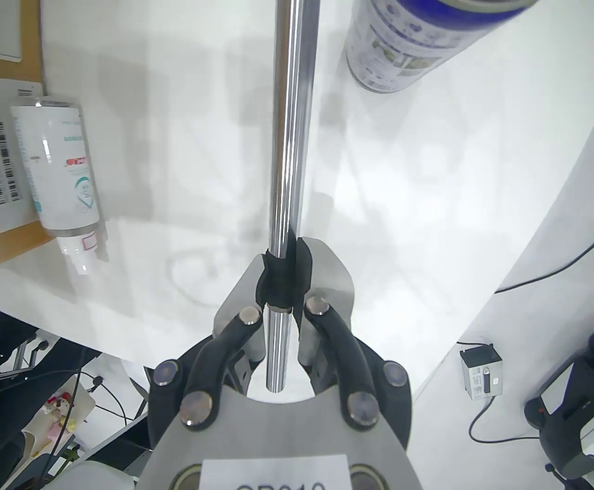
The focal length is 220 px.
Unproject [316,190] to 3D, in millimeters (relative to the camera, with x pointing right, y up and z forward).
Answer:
(17, 38, 151)

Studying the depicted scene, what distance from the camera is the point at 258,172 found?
0.500 ft

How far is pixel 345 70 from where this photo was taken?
11.8cm

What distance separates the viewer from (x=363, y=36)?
75mm

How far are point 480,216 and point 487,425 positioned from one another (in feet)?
4.96

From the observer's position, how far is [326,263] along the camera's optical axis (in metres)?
0.10

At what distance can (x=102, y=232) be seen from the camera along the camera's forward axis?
199 millimetres

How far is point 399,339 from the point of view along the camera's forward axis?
196 mm

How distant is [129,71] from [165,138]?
46 millimetres

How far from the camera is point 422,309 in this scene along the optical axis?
0.588ft

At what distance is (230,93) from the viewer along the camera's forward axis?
0.13m

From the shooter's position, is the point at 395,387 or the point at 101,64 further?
the point at 101,64

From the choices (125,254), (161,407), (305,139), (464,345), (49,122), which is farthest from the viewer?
(464,345)

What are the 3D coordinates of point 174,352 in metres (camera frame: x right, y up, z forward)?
(-0.135, -0.123, 0.263)

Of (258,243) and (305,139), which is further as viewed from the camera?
(258,243)

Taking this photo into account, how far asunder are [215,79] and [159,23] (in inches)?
1.81

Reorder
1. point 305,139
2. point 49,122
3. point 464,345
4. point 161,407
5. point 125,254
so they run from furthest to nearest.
point 464,345 > point 125,254 > point 49,122 > point 305,139 > point 161,407

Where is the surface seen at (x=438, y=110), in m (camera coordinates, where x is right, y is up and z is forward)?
(0.084, 0.077, 0.119)

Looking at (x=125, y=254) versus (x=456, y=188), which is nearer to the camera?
(x=456, y=188)

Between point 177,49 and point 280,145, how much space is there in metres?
0.10

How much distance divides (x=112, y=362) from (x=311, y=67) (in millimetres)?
1696

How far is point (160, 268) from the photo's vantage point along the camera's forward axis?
0.21 m

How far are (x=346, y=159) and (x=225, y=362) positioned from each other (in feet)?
0.42
